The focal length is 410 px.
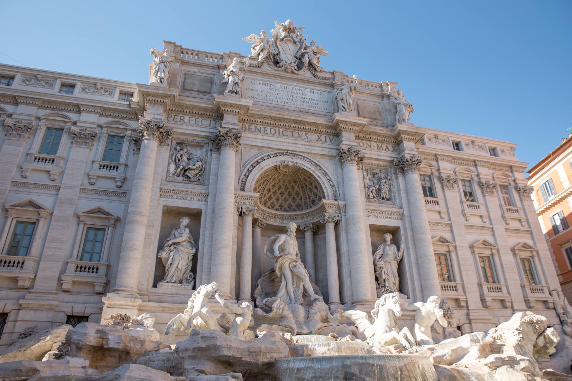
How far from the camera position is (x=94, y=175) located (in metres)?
18.0

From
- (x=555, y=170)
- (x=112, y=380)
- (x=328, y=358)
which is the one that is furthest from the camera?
(x=555, y=170)

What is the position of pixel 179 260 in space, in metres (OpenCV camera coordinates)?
(-4.31, 2.82, 16.72)

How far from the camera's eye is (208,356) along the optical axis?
938 cm

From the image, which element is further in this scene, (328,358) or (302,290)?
(302,290)

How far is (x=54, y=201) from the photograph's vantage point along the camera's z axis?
1731 centimetres

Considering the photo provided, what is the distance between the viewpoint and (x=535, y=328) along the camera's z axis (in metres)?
13.4

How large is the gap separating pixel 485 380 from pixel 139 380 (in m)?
7.98

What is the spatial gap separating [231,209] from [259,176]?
8.68ft

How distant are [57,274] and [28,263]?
116 cm

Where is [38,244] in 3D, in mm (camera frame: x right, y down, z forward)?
(-9767, 2120, 16344)

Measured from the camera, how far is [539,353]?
1368 cm

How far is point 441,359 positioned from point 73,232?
14.4 meters

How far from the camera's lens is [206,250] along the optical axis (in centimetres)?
1695

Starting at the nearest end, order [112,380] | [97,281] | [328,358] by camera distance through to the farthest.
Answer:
[112,380], [328,358], [97,281]

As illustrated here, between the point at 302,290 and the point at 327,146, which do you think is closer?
the point at 302,290

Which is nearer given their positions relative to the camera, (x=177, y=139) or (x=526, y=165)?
(x=177, y=139)

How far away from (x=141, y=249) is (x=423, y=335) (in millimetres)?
10672

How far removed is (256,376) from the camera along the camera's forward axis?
32.4 feet

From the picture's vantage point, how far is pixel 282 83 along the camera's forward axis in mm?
22234

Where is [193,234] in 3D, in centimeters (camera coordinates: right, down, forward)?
(-408, 195, 1831)

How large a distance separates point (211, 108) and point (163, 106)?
7.22ft

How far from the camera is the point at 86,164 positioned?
18297 mm
